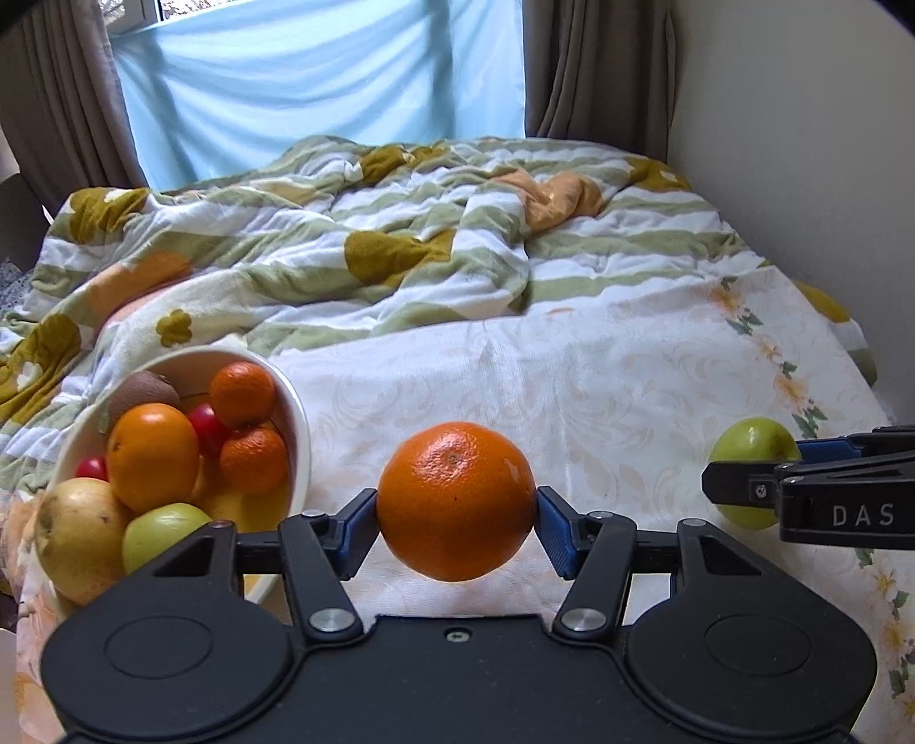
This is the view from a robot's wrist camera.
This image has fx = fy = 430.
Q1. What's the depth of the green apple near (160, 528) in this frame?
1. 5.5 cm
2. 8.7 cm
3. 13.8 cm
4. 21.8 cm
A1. 3

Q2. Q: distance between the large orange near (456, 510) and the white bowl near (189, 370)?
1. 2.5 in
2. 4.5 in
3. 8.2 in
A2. 3

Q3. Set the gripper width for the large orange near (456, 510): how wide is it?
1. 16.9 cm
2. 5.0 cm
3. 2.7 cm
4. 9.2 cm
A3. 2

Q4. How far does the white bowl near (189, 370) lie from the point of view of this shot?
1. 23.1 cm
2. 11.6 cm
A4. 1

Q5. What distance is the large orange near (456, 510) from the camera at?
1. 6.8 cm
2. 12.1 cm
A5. 2

